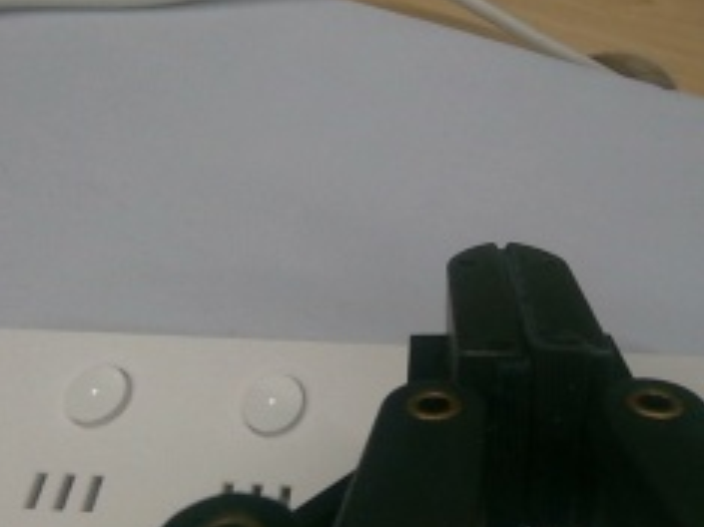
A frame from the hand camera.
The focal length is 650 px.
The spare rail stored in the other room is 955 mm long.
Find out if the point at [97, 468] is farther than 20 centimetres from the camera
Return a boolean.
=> False
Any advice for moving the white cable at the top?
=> Grip it gently and move it slowly so it doesn't get kinked or yanked.
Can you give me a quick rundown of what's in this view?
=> A black gripper with its jaws together reaches in from the bottom right, over a white panel with round clear bumps and slanted slots. Behind the panel is a plain pale grey-blue surface. At the top there's some light wood-look surface and a white cable.
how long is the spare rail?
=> The spare rail is 955 mm long.
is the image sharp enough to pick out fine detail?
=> Not really, it's soft and a bit grainy, so fine detail is hard to make out.
